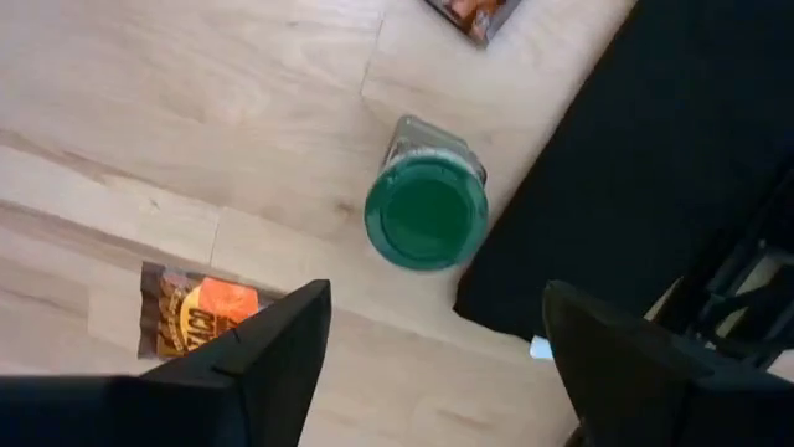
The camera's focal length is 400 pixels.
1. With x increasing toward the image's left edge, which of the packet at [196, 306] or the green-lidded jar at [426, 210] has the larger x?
the packet
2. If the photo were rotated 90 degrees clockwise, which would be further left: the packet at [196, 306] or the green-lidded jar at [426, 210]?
the packet
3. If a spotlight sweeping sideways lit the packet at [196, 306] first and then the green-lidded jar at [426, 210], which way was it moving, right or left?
right
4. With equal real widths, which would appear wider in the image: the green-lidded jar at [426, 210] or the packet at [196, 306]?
the green-lidded jar
